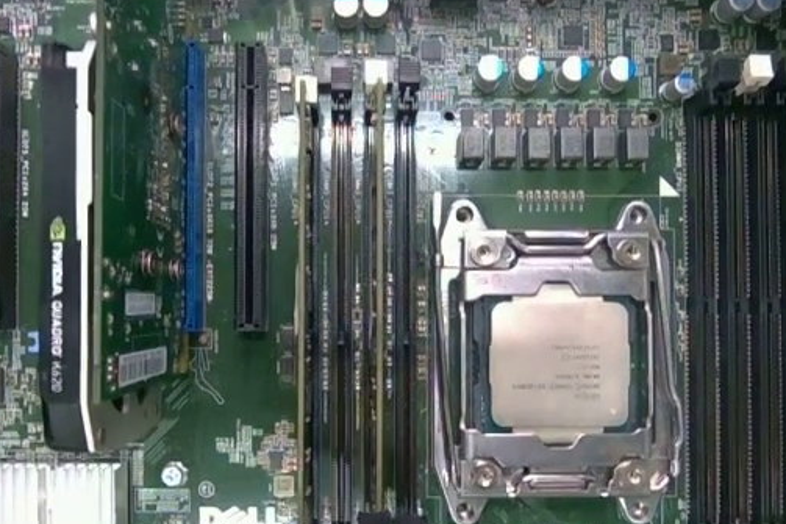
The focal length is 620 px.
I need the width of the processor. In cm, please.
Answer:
4.4 cm.
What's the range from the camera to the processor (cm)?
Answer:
19.1 cm.
